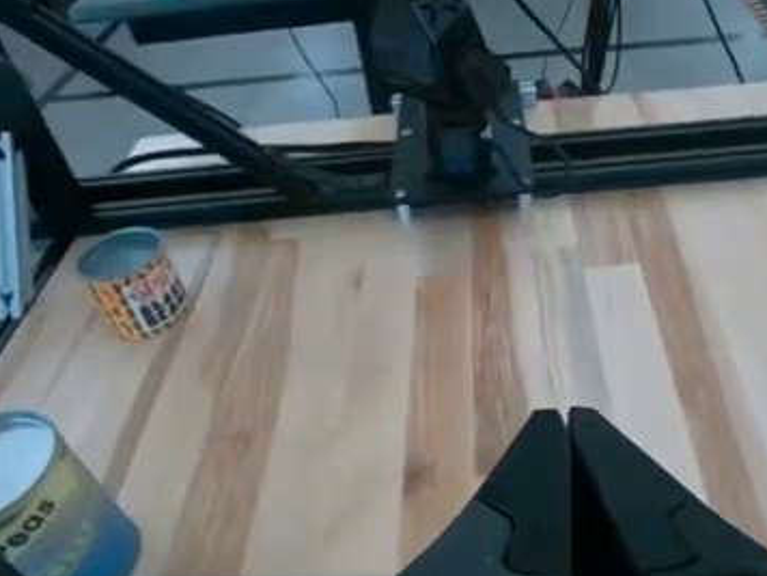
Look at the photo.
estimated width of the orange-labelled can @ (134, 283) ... 5.7 centimetres
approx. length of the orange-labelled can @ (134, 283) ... 8.3 centimetres
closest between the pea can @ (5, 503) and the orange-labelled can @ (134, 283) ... the pea can
